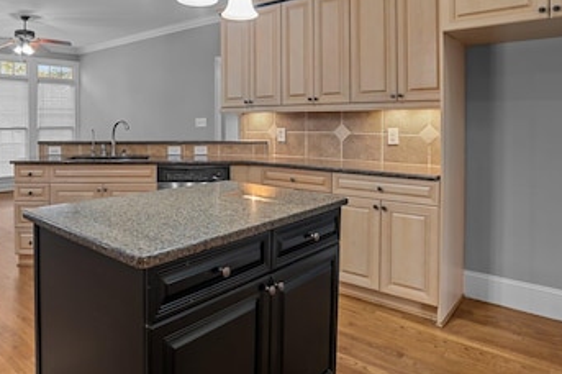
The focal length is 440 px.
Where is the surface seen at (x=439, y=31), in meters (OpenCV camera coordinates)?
(0.97, -1.00, 2.94)

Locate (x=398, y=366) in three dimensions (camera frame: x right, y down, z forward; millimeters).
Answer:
(570, 914, 2652)

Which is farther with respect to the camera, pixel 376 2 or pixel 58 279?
pixel 376 2

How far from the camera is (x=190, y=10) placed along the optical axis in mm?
5712

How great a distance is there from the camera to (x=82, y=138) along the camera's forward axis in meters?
8.25

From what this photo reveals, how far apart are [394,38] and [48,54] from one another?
22.7 feet

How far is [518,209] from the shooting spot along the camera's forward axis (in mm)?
3434

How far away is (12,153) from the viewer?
7.22 meters

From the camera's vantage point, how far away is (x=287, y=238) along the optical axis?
1.79 meters

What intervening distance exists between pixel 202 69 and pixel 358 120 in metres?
3.26

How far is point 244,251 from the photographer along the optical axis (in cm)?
156

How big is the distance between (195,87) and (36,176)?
329 centimetres

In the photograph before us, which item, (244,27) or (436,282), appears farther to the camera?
(244,27)

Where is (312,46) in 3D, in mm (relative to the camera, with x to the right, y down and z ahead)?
(235, -1164, 3625)

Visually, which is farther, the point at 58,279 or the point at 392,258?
the point at 392,258

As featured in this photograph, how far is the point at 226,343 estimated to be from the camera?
1.52 meters

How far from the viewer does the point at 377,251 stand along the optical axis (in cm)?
330

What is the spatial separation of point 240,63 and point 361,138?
127cm

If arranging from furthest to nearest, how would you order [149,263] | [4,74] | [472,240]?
[4,74], [472,240], [149,263]

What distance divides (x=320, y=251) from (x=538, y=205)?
2.01m

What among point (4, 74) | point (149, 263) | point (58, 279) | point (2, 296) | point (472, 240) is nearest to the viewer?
point (149, 263)

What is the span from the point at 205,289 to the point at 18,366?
1.55 metres

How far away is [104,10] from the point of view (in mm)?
5396
